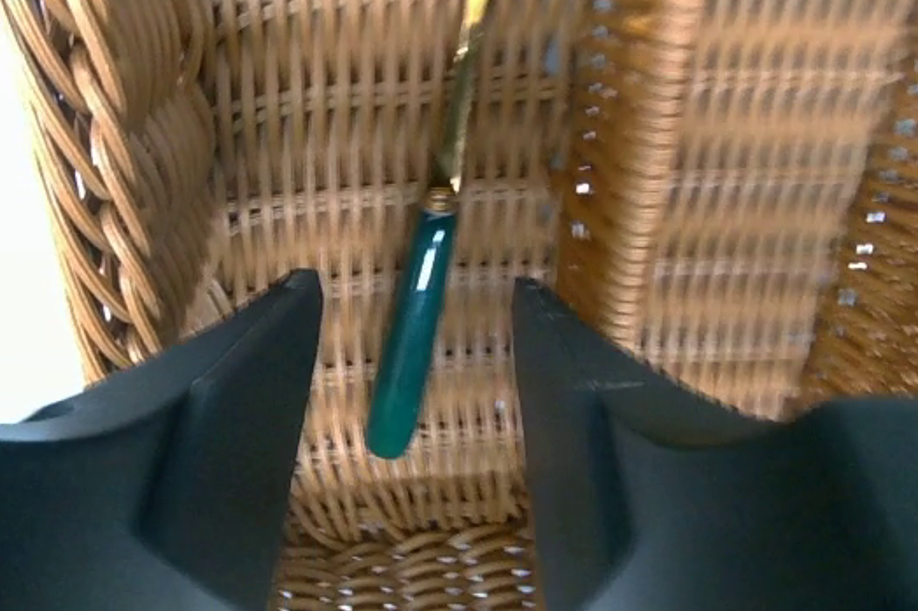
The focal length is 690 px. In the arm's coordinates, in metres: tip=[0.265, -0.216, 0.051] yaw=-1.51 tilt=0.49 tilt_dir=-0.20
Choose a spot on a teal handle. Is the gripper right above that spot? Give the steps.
Teal handle: at (412, 345)
Where the gripper would land: (399, 228)
Gap right in the image ~ 0.002 m
Gap up in the image ~ -0.029 m
Image right, in the arm's axes = (cos(yaw), sin(yaw)) = (cos(-1.51), sin(-1.51)) = (0.061, -0.998)
Image up, in the arm's axes = (-sin(yaw), cos(yaw)) = (0.998, 0.061)
Move = gap right * image right + gap up * image up = 0.002 * (0.061, -0.998) + (-0.029) * (0.998, 0.061) = (-0.029, -0.004) m
Goal = tip + move = (0.265, -0.216) + (-0.029, -0.004) = (0.236, -0.220) m
Distance to move = sqrt((-0.029)**2 + (-0.004)**2) = 0.029 m
Lined up (within 0.02 m)? 0.029 >= 0.02, so no
